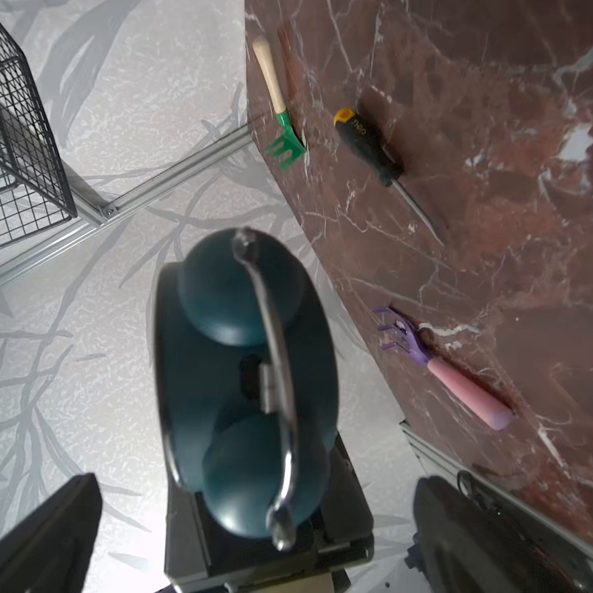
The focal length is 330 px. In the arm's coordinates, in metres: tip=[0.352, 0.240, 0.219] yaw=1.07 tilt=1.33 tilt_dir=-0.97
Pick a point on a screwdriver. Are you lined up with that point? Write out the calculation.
Screwdriver: at (359, 134)
Going straight down, the gripper lands at: (327, 445)
Offset right in the picture ~ -0.138 m (measured in the arm's xy plane; from this camera angle, the point appears right of the landing spot)
Offset up in the picture ~ -0.216 m (measured in the arm's xy plane; from this camera angle, the point appears above the landing spot)
Picture right, in the arm's axes = (cos(yaw), sin(yaw)) = (cos(1.07), sin(1.07)) = (0.480, 0.877)
Picture up, in the arm's axes = (-sin(yaw), cos(yaw)) = (-0.877, 0.480)
Move = offset right * picture right + offset up * picture up = -0.138 * (0.480, 0.877) + (-0.216) * (-0.877, 0.480) = (0.123, -0.225) m
New position = tip + move = (0.352, 0.240) + (0.123, -0.225) = (0.475, 0.015) m
Distance to move = sqrt(0.123**2 + (-0.225)**2) = 0.256 m
Lined up (within 0.02 m)? 0.256 >= 0.02, so no
